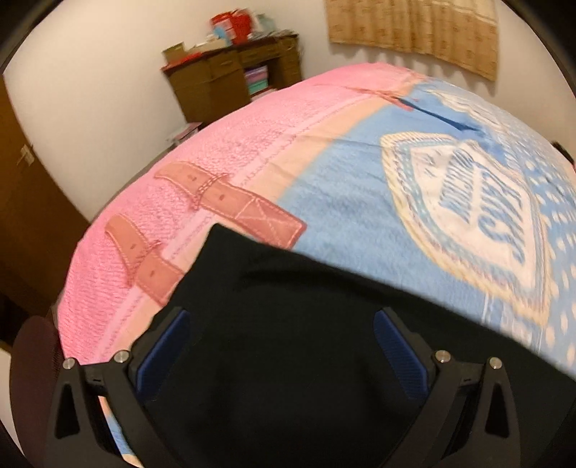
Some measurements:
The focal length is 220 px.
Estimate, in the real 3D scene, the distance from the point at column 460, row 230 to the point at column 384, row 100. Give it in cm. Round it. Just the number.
38
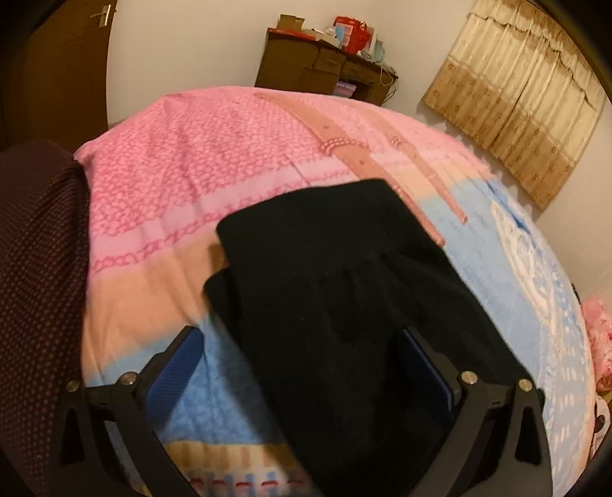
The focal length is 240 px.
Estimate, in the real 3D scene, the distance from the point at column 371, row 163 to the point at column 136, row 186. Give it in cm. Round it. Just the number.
20
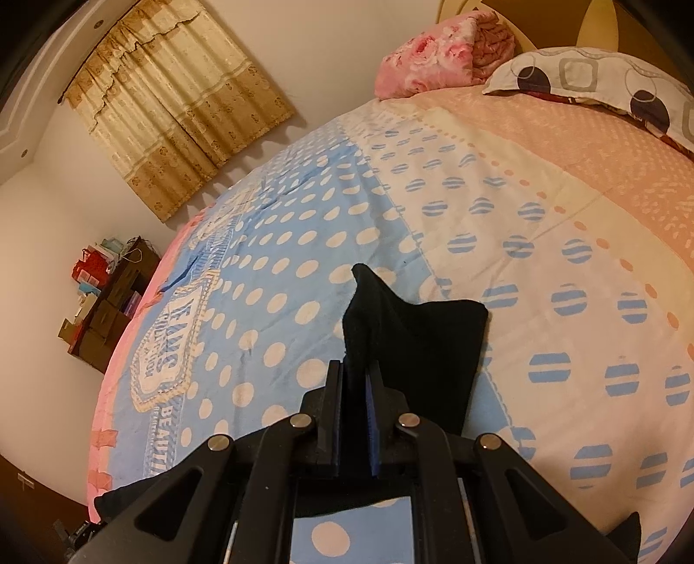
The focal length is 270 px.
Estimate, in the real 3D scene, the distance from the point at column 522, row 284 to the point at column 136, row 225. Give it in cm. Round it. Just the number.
280
